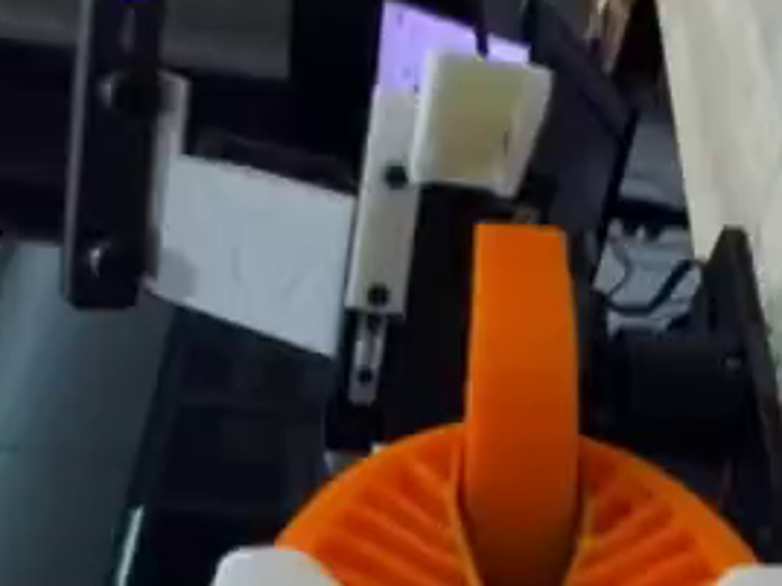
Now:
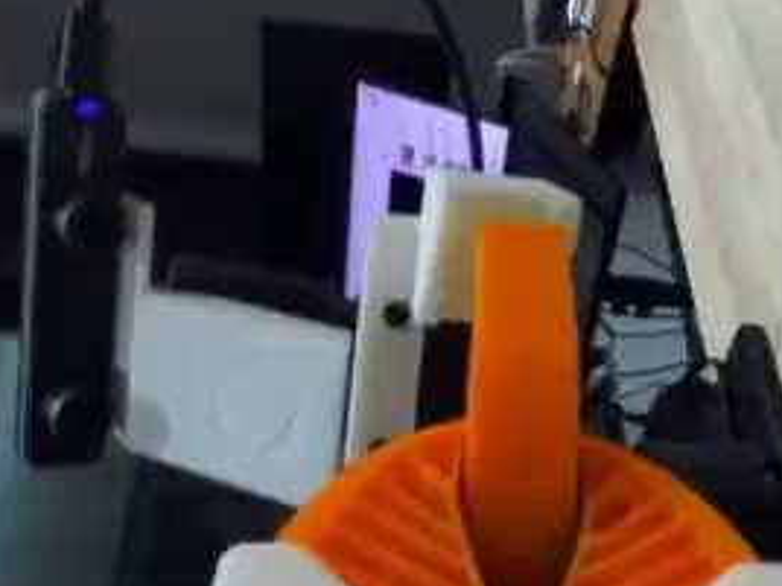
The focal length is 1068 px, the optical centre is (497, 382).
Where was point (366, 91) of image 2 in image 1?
[391, 9]
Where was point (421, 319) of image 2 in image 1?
[417, 180]
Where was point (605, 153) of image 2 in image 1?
[627, 85]
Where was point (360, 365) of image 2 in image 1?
[363, 219]
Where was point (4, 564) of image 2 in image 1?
[25, 465]
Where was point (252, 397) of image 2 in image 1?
[269, 250]
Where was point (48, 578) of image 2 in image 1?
[67, 481]
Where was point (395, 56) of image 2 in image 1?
out of view
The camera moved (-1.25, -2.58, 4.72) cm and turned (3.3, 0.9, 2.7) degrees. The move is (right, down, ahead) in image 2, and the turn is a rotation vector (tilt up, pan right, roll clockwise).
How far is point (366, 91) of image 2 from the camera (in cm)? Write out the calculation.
Same point in image 1: (391, 9)
Lens distortion: small
Corrected for the turn = (391, 9) rotated by (-3.3, -0.9, -2.7) degrees = (360, 82)
Shift in y = 82 - 91 = -9 px, too small to triangulate
Depth by eye ≈ 116.3 cm
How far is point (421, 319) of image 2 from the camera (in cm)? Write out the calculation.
Same point in image 1: (417, 180)
Lens distortion: small
Corrected for the turn = (417, 180) rotated by (-3.3, -0.9, -2.7) degrees = (393, 247)
Shift in y = 247 - 319 = -72 px
Pixels from centre = 247 - 382 = -135 px
Depth = (focal length × move down - pixels from centre × move ahead) / shift = (1068 × (-2.58) - (-135) × 4.72) / (-72) = (-2755.44 - (-637.2)) / (-72) = -2118.24 / (-72) = 29.4 cm
